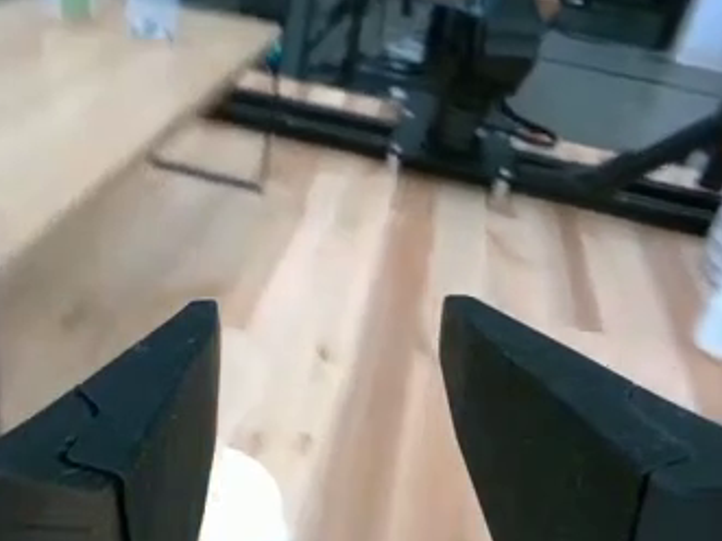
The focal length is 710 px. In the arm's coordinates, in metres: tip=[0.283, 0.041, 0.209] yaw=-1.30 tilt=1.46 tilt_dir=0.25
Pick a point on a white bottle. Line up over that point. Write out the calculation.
White bottle: at (241, 518)
Where the gripper would land: below the picture
Offset right in the picture ~ 0.003 m
Offset up in the picture ~ 0.078 m
Picture right, in the arm's axes = (cos(yaw), sin(yaw)) = (cos(-1.30), sin(-1.30)) = (0.267, -0.964)
Picture up, in the arm's axes = (-sin(yaw), cos(yaw)) = (0.964, 0.267)
Move = offset right * picture right + offset up * picture up = 0.003 * (0.267, -0.964) + 0.078 * (0.964, 0.267) = (0.076, 0.018) m
New position = tip + move = (0.283, 0.041) + (0.076, 0.018) = (0.359, 0.059) m
Distance to move = sqrt(0.076**2 + 0.018**2) = 0.078 m
Already lined up (within 0.02 m)? 0.078 >= 0.02, so no
